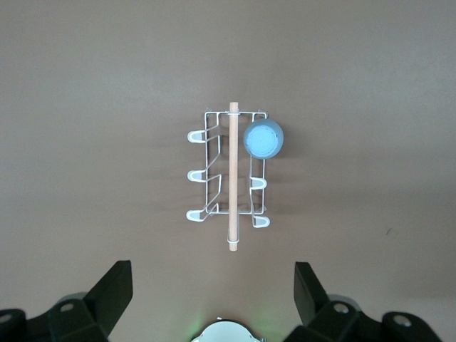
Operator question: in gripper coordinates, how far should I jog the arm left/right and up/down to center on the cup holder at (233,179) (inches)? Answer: Right 0.6in, up 1.1in.
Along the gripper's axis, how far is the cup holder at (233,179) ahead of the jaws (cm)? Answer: 29.8cm.
